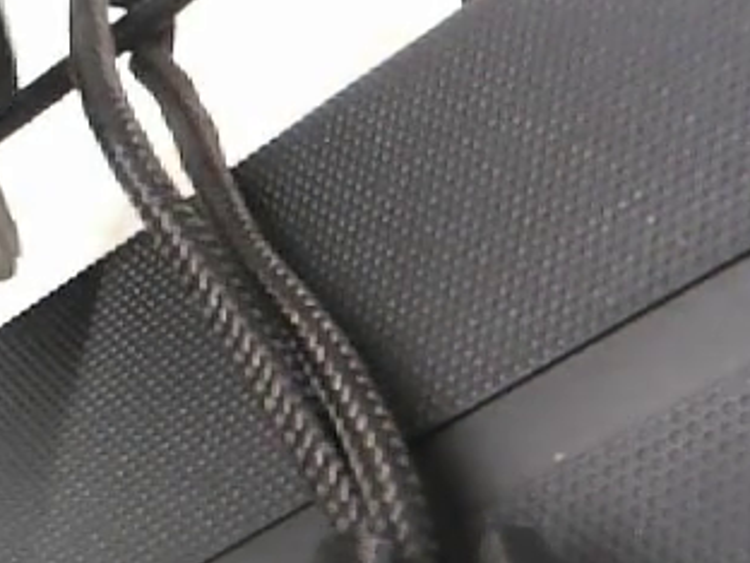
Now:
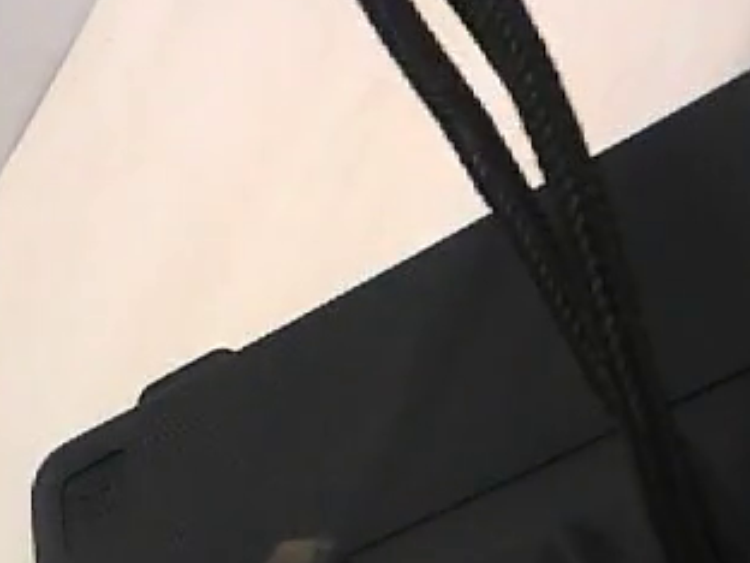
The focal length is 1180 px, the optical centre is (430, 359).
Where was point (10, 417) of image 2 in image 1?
out of view
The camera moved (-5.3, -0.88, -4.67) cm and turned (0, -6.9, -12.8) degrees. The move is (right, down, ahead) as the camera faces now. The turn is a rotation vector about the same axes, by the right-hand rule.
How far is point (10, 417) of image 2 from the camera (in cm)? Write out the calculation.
In image 1: out of view, so can't triangulate
Depth by eye ≈ 41.1 cm
